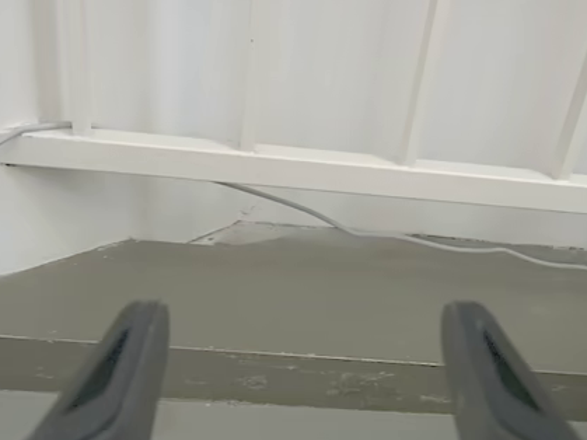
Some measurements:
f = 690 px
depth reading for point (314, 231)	1050 millimetres.
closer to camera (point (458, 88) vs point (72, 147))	Point (72, 147).
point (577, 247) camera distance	1083 millimetres.
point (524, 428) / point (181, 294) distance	793 millimetres.
